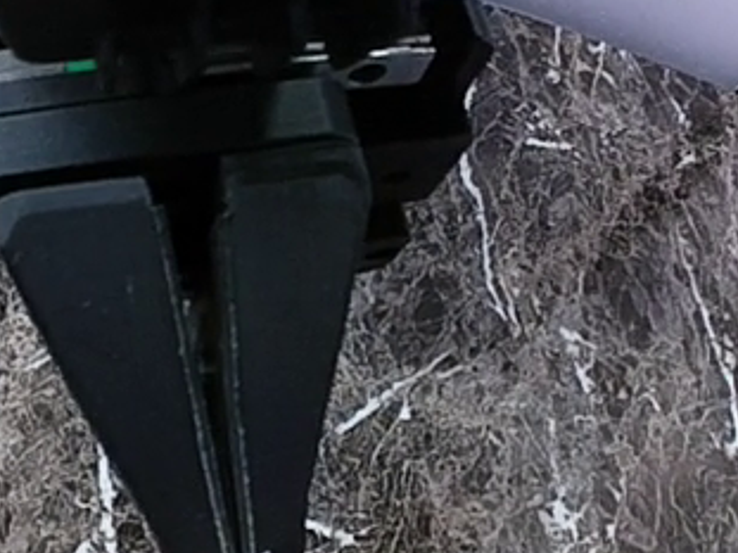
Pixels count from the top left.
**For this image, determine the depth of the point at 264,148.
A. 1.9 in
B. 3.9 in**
B.

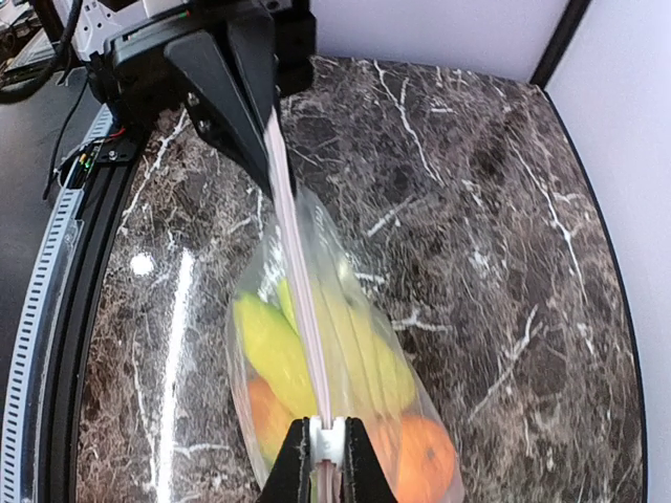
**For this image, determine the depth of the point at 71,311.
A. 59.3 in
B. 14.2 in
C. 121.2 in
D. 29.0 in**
B.

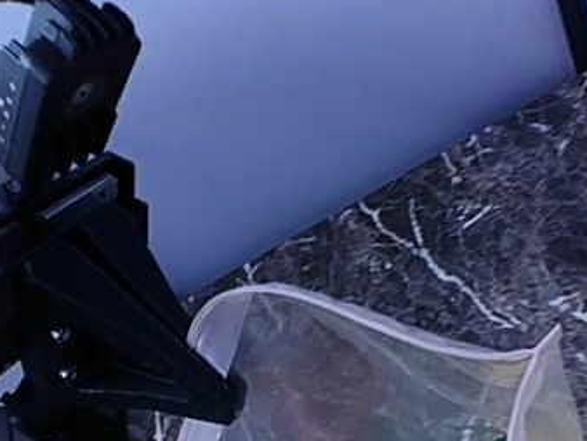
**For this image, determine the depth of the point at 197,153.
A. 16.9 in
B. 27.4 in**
B.

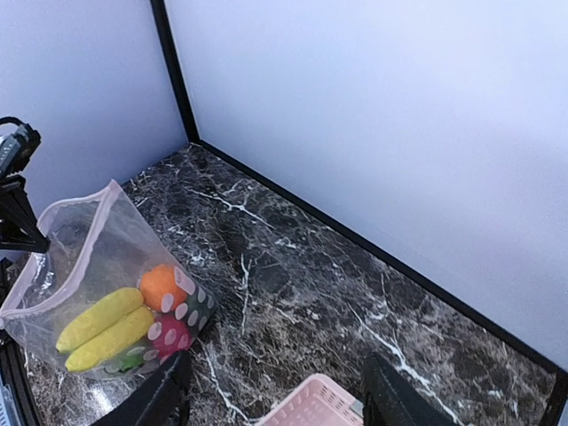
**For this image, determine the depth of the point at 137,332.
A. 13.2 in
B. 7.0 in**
A.

